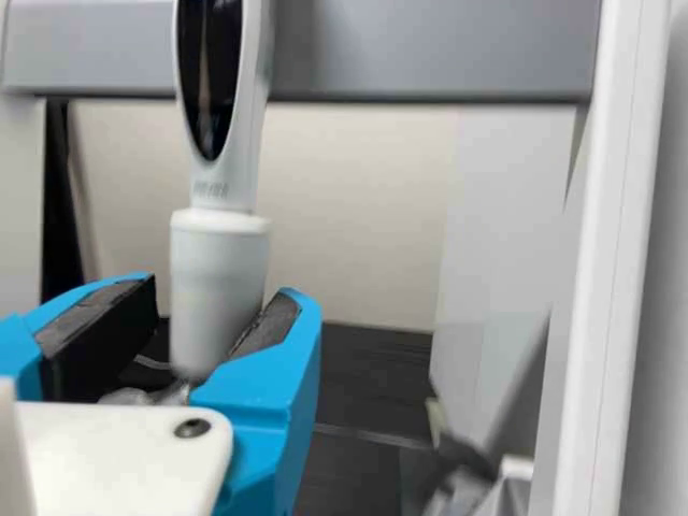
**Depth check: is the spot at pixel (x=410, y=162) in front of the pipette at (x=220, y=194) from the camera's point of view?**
No.

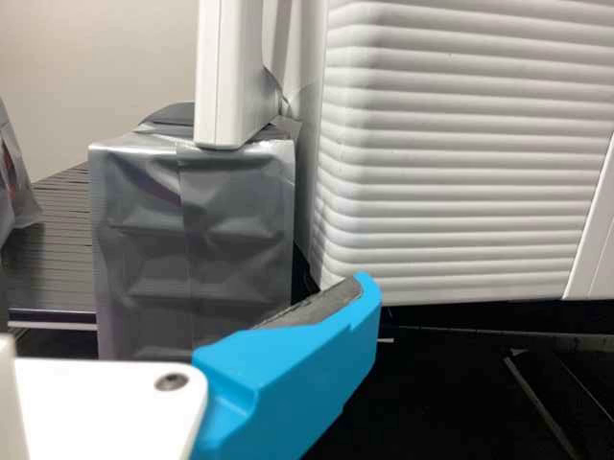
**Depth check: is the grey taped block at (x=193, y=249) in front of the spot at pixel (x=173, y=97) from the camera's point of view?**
Yes.

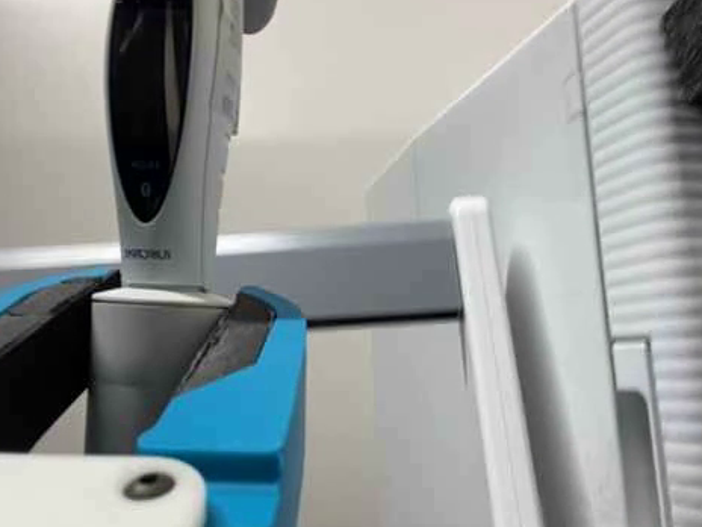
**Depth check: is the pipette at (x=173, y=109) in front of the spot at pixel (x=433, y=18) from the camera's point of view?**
Yes.

